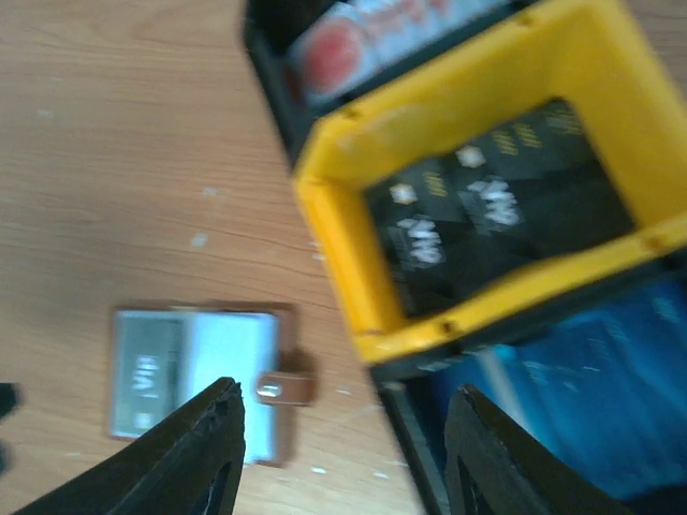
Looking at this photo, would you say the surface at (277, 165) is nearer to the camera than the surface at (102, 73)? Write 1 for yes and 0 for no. 1
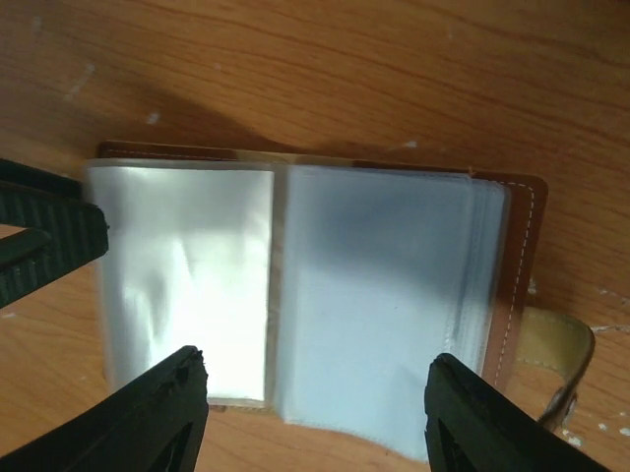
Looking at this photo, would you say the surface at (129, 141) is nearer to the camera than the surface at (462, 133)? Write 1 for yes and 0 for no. 0
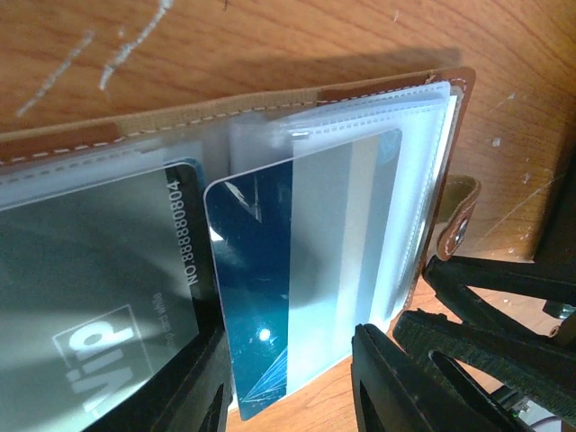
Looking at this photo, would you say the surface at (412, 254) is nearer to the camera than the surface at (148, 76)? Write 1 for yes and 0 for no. 0
